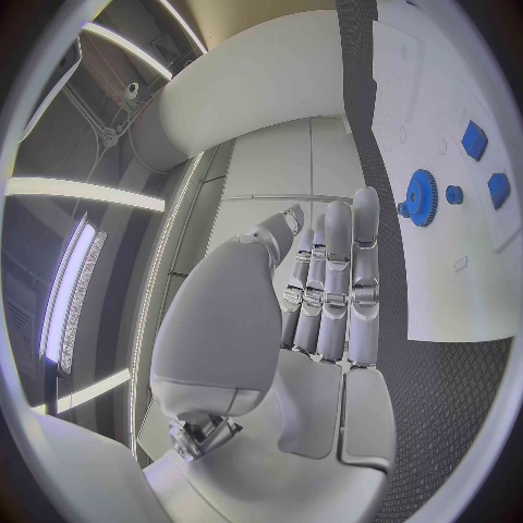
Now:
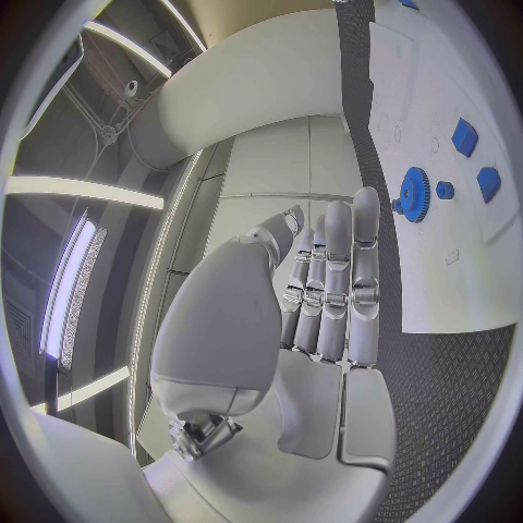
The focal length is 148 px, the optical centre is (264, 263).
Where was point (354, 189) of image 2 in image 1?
[354, 189]
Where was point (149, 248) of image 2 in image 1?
[150, 251]
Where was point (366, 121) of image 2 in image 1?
[369, 122]
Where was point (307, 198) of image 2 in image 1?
[310, 200]
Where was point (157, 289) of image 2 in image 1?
[158, 291]
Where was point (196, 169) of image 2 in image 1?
[197, 171]
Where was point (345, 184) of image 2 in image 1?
[348, 186]
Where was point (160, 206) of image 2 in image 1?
[162, 208]
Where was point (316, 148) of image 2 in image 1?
[317, 150]
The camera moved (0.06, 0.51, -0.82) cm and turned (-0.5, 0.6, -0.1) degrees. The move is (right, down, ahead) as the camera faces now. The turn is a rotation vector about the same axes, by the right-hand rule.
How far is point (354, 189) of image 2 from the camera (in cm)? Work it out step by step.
Same point in image 1: (354, 189)
Lens distortion: too large to triangulate
Depth by eye ~ 92.2 cm
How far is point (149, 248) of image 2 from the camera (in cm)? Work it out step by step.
Same point in image 1: (150, 251)
Lens distortion: too large to triangulate
Depth by eye ~ 127.5 cm
